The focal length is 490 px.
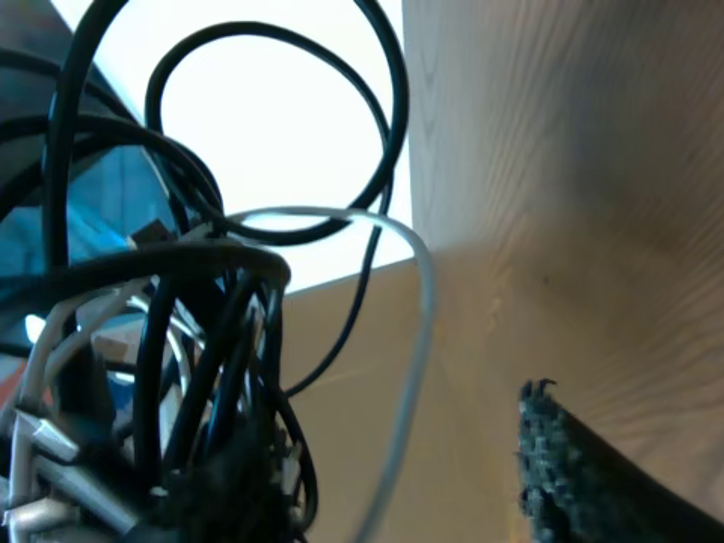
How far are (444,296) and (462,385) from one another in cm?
19.1

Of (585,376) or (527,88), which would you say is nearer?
(527,88)

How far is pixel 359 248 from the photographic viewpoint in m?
1.04

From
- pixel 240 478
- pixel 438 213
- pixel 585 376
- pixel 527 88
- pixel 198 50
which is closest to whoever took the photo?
pixel 240 478

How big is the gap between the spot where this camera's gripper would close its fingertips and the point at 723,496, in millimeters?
237

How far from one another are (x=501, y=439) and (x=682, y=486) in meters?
0.47

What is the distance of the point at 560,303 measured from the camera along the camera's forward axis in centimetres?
36.8

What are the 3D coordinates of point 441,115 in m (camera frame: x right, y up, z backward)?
(0.090, 0.176, -0.548)

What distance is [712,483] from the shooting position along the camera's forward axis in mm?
239

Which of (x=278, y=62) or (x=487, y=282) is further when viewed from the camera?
(x=278, y=62)

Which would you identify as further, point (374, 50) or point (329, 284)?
point (329, 284)

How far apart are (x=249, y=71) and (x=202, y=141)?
5.23 inches

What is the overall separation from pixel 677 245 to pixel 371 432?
830 millimetres

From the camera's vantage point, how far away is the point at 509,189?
0.41 m

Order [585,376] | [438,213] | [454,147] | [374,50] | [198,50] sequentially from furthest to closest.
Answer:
[438,213]
[374,50]
[198,50]
[454,147]
[585,376]

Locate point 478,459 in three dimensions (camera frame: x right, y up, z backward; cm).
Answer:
(22.3, -35.6, -91.9)

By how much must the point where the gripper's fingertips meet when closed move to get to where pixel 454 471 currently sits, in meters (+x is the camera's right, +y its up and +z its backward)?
(0.172, -0.343, -0.821)

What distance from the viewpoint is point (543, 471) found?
2.97 inches

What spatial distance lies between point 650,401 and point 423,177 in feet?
1.73

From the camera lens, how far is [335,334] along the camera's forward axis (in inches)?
42.25

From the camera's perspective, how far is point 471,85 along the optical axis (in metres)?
0.43

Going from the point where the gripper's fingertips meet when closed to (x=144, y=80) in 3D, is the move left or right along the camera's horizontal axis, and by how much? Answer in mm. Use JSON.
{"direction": "left", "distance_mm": 265}

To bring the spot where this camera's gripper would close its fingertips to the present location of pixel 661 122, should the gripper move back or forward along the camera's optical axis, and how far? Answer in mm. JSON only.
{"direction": "forward", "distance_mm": 109}

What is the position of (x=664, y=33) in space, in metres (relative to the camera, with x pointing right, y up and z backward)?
(0.121, 0.095, -0.188)

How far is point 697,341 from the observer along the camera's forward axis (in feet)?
0.72

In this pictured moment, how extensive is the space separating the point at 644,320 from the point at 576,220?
3.04 inches

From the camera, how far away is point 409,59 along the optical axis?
618 mm
